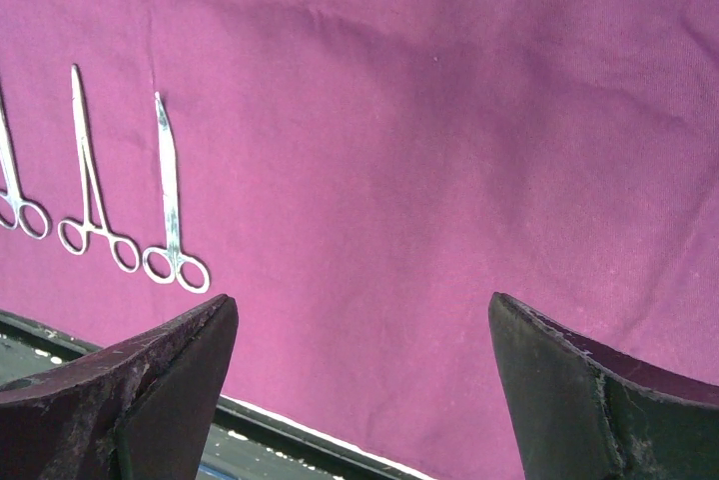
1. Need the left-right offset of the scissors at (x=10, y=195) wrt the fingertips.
left: 26.7 centimetres
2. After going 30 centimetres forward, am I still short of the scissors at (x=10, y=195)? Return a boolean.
false
